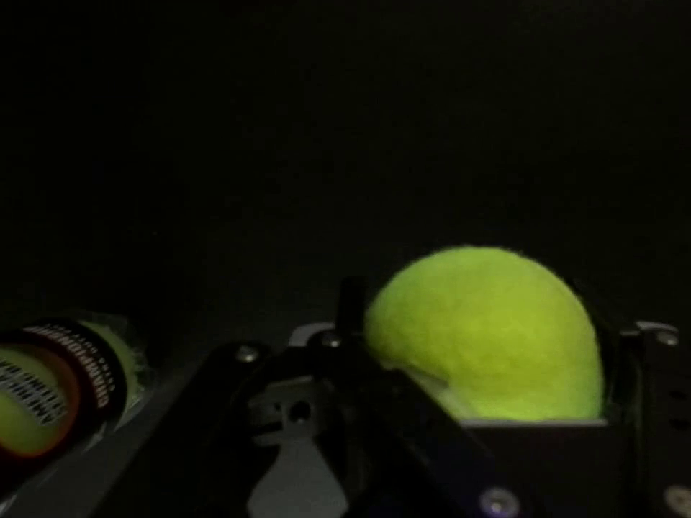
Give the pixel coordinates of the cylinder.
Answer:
(16, 403)
